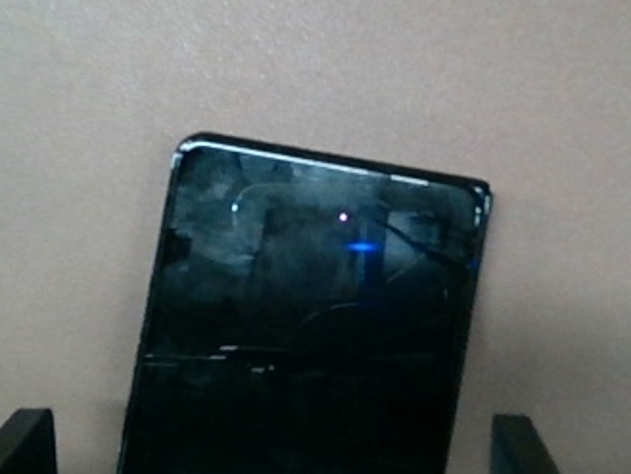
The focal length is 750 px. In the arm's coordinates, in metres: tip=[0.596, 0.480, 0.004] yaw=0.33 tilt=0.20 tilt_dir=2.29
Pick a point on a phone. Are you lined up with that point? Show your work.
Phone: pixel (296, 380)
Where the gripper would land: (280, 431)
Error right in the picture ≈ 0.004 m
Error up in the picture ≈ 0.011 m
Picture right, in the arm's axes = (cos(yaw), sin(yaw)) = (cos(0.33), sin(0.33)) = (0.946, 0.324)
Picture up, in the arm's axes = (-sin(yaw), cos(yaw)) = (-0.324, 0.946)
Move = error right · picture right + error up · picture up = 0.004 · (0.946, 0.324) + 0.011 · (-0.324, 0.946) = (0.000, 0.012) m
Target = tip + move = (0.596, 0.480) + (0.000, 0.012) = (0.596, 0.492) m
Distance to move = √(0.000² + 0.012²) = 0.012 m
Lined up (within 0.02 m)? 0.012 < 0.02, so yes
